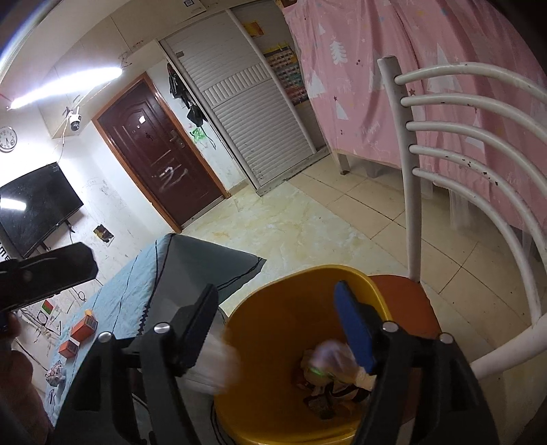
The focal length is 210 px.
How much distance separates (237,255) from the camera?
1.424 ft

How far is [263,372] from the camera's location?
28.8 centimetres

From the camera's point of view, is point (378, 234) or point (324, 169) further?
point (324, 169)

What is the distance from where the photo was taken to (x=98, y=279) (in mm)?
1217

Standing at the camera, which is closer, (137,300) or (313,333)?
(137,300)

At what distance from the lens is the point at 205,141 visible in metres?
2.28

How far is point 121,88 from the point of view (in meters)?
1.52

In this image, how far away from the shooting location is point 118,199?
2.10m

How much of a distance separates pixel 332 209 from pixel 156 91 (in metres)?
2.38

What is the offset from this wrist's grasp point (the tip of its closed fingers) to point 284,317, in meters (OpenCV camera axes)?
(0.015, 0.097, 0.187)

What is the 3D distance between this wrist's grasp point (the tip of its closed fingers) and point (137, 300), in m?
0.20

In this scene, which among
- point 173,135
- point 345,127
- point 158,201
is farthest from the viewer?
point 158,201

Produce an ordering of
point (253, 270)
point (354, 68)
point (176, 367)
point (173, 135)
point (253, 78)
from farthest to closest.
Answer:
point (173, 135) > point (253, 78) > point (354, 68) > point (253, 270) > point (176, 367)

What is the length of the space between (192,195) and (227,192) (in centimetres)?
46.7

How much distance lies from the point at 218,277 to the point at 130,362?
0.36m

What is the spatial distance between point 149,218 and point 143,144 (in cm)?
99.2

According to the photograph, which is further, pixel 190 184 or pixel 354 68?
pixel 190 184

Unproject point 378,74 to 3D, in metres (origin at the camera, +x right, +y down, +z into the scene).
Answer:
(0.535, -0.820, 0.752)

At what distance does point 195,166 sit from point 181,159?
0.717 feet

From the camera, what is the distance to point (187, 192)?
8.309ft

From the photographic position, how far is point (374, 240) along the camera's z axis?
105.5 centimetres

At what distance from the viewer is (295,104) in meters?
1.87

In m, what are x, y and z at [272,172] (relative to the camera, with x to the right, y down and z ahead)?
(-0.016, -0.629, 2.117)

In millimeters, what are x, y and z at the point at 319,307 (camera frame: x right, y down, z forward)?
(69, 113, 303)

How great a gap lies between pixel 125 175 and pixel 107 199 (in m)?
0.41

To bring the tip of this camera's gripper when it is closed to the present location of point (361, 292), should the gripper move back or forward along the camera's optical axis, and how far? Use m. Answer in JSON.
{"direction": "forward", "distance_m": 0.103}

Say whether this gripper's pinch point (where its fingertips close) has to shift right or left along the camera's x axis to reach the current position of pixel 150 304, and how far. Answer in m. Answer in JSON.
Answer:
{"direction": "left", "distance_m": 0.146}
